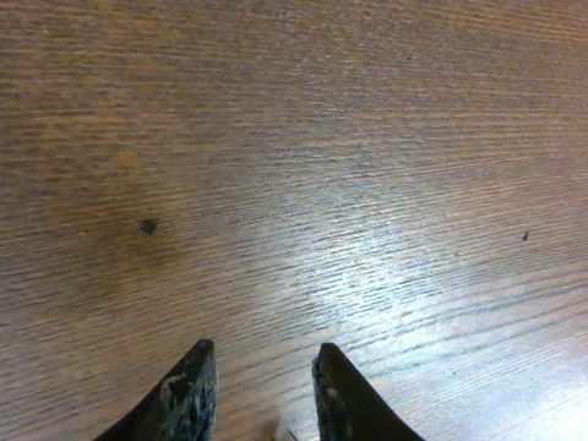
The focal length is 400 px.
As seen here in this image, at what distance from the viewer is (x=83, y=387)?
0.108 m

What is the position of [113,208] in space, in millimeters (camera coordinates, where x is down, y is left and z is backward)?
(-3, 45, -97)

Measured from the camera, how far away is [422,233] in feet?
0.497

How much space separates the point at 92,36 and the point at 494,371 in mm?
227

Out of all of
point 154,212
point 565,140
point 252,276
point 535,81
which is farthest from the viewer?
point 565,140

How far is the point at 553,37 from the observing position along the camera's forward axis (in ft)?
0.500

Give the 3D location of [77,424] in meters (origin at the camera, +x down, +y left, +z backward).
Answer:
(0.058, 0.062, -0.110)

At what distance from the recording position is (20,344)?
0.096 metres

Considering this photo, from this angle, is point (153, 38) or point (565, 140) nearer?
point (153, 38)

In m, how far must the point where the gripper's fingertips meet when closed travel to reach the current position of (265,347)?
0.039

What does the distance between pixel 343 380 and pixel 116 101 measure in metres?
0.078

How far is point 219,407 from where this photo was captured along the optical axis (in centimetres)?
13.2

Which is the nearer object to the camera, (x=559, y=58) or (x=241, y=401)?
(x=241, y=401)

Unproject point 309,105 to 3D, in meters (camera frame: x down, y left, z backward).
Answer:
(-0.033, -0.004, -0.114)

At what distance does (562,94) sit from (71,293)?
0.630ft

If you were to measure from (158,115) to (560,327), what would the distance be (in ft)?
0.790

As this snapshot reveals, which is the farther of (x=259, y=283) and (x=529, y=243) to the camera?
(x=529, y=243)

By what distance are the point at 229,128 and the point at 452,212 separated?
96 mm

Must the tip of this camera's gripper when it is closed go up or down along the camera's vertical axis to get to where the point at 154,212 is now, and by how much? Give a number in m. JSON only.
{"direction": "up", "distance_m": 0.036}

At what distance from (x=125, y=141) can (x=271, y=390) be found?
98 millimetres

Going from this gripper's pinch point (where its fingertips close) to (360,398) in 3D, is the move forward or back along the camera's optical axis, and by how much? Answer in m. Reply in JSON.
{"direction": "back", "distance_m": 0.028}

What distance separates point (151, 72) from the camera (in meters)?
0.092

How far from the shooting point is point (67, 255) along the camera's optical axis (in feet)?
0.313

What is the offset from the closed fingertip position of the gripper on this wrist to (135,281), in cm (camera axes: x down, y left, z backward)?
(-1.7, 3.7, -1.0)

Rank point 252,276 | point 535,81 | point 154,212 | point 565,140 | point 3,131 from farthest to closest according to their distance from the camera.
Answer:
point 565,140, point 535,81, point 252,276, point 154,212, point 3,131

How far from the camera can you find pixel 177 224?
10.6cm

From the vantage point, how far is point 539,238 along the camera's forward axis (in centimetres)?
19.0
